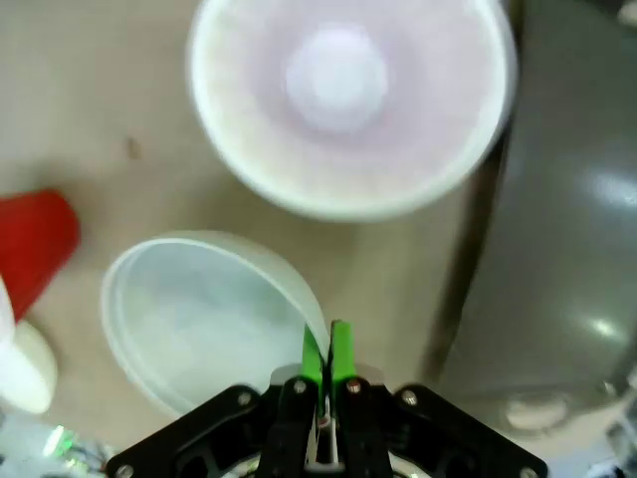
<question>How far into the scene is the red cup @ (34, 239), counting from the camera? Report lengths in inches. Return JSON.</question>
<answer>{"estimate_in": 6.8}</answer>
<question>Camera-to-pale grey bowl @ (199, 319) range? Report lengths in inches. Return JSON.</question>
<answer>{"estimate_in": 6.6}</answer>
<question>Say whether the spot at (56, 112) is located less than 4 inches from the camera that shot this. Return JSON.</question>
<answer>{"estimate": false}</answer>
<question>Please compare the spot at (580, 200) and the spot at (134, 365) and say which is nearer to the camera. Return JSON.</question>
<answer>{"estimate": "spot at (134, 365)"}</answer>
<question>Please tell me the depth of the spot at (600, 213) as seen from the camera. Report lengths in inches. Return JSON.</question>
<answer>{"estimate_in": 8.8}</answer>
